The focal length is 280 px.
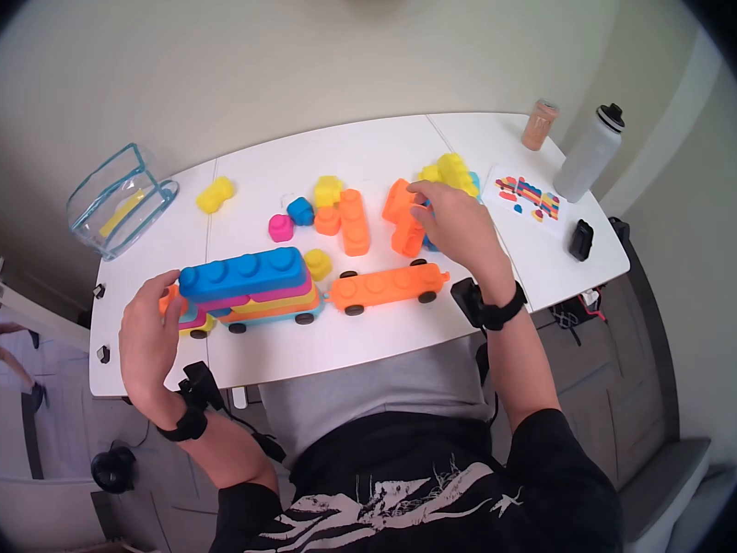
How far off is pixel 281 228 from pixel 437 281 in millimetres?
297

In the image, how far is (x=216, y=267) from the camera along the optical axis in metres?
0.321

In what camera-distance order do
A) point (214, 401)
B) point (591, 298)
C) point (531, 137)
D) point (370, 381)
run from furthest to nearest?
point (591, 298), point (531, 137), point (370, 381), point (214, 401)

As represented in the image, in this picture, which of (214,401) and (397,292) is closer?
(214,401)

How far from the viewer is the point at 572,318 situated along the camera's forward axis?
1.093 m

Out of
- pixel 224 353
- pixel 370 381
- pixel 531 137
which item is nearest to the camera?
pixel 224 353

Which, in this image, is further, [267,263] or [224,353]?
[224,353]

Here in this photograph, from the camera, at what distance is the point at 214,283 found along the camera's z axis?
319 mm

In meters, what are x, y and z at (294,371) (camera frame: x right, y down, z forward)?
(-0.125, 0.162, 0.451)

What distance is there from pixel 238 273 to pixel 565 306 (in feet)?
4.538

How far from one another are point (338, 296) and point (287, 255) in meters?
0.144

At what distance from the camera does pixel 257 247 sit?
53.3cm

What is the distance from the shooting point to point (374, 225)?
537 millimetres

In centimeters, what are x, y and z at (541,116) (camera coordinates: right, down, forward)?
(46.1, -42.1, 55.2)

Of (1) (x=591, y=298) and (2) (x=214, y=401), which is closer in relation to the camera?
(2) (x=214, y=401)

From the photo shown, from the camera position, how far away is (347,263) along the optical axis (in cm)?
51.3

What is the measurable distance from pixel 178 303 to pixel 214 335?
7.52 inches

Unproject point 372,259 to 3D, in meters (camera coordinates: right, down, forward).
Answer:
(0.008, -0.031, 0.513)

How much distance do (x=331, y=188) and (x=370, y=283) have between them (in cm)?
19.6

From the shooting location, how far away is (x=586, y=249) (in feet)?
1.612

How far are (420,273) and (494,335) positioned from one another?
17.2cm

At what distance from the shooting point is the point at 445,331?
1.550 ft

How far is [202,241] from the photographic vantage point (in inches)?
20.95
